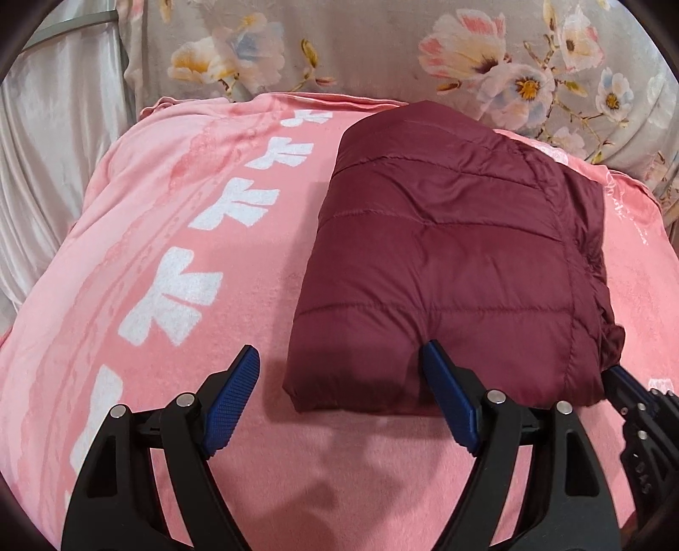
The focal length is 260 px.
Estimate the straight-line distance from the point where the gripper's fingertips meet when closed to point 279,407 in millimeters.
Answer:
66

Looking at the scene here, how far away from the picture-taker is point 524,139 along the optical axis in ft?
1.482

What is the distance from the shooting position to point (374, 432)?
0.456 ft

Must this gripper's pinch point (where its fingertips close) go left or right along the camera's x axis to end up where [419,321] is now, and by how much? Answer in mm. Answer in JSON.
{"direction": "right", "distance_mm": 36}

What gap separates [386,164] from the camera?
0.567 ft

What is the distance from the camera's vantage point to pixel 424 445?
0.131 metres

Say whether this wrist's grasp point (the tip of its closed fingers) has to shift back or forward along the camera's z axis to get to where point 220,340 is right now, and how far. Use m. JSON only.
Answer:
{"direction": "forward", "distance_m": 0.049}

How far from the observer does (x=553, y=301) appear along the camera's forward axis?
0.106m

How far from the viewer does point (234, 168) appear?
36.3cm

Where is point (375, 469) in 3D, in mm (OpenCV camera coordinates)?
(22, 116, 123)

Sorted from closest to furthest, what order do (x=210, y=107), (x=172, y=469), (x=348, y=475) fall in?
(x=172, y=469) < (x=348, y=475) < (x=210, y=107)

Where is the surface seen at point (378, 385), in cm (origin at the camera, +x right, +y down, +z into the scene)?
(1.7, 4.8, 10.6)

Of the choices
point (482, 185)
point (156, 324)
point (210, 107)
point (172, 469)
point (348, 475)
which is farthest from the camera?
point (210, 107)

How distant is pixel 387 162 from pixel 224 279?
0.553 feet

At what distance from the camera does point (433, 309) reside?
113 mm

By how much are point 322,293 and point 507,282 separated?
9.7 cm

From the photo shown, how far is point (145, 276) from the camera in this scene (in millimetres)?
221

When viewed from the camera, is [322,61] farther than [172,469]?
Yes

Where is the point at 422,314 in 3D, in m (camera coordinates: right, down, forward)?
(0.038, 0.017, 0.113)

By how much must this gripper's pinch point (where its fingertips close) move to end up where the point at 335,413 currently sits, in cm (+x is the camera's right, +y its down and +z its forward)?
(-0.2, 5.2, 1.8)

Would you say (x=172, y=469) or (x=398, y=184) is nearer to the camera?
(x=172, y=469)

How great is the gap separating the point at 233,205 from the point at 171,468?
0.304 metres

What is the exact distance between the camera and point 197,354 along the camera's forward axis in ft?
0.559

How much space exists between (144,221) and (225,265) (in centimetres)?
19.8

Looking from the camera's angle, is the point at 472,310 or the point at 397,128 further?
the point at 397,128

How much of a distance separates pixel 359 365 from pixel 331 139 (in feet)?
1.346

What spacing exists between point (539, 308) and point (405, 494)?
5.11 inches
